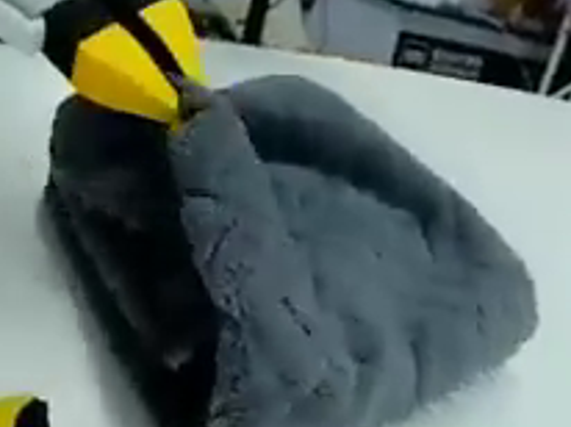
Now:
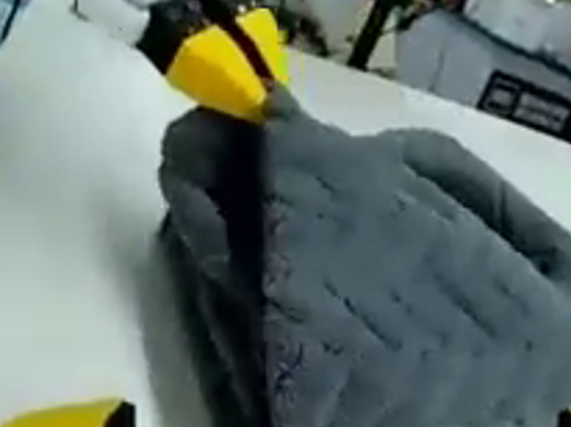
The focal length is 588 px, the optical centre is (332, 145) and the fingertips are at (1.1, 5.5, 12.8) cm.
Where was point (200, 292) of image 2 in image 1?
[118, 274]
